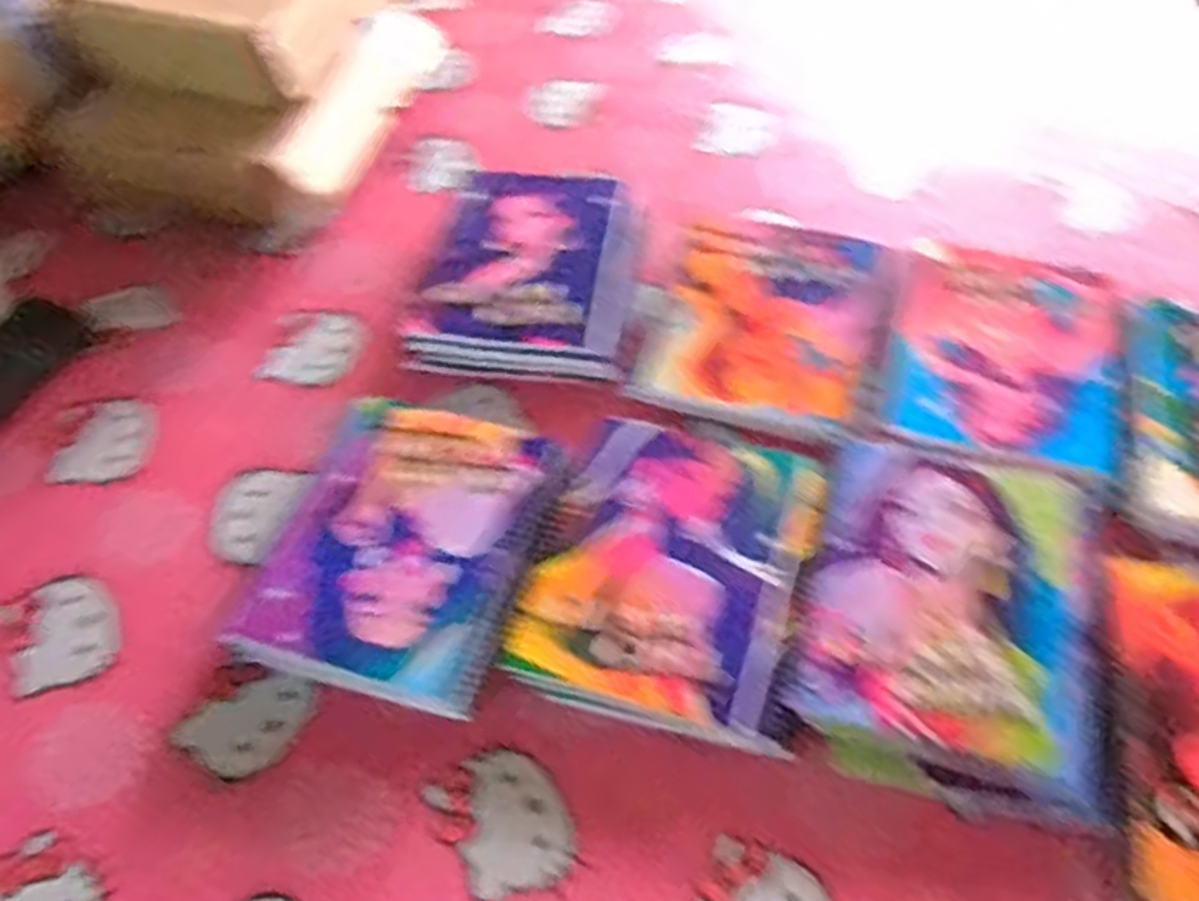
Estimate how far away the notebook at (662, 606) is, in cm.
63.4
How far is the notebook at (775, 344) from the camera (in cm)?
75.9
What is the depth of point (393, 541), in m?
0.643
